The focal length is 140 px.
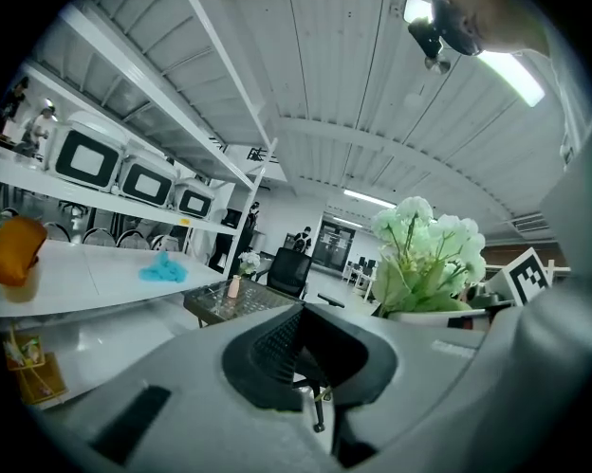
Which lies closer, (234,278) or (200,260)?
(234,278)

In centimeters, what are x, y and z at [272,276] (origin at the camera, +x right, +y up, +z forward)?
(-29.7, -50.9, 178.3)

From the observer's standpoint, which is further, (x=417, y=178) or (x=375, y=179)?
(x=375, y=179)

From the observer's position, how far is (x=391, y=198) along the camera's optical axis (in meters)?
3.117

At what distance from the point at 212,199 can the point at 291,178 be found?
3034mm

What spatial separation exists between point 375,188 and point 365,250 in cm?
224.9

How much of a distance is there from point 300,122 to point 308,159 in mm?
1061

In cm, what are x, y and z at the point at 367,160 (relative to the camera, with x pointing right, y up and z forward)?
(128.7, 137.5, 225.0)

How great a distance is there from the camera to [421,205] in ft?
0.391

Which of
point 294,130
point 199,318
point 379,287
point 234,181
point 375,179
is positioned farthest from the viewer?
point 375,179

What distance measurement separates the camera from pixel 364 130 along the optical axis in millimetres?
1651

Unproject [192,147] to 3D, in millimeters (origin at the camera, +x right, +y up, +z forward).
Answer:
(-661, 565, 711)

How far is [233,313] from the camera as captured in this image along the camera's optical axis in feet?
2.184

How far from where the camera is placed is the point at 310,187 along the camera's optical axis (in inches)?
157.41

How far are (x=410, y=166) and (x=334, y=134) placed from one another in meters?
1.399

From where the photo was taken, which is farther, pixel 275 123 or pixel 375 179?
pixel 375 179

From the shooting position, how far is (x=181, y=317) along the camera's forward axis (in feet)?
3.034

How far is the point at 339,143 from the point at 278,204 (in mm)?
2970

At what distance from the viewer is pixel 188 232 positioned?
131.4cm

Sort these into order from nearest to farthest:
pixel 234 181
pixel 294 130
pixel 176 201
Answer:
1. pixel 176 201
2. pixel 234 181
3. pixel 294 130

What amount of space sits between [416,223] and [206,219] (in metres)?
1.223

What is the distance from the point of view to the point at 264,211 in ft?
15.737

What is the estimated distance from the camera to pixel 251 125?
3.128 feet
